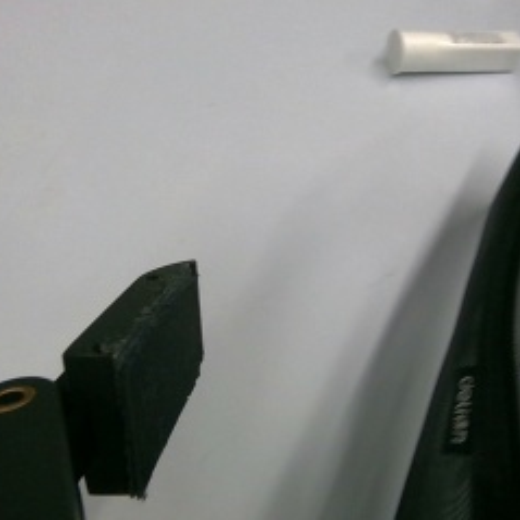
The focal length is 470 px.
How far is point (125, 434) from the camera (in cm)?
6.9
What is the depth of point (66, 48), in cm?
29.7
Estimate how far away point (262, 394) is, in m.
0.19
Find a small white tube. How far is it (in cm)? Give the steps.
Position in the image: (421, 51)
Opposite edges: (455, 33), (455, 70)
Apparent size = 70 - 33 = 37 px
Real size: about 2.2 cm
Distance from the camera = focal length * real size / apparent size = 470 * 2.2 / 37 = 27.9 cm
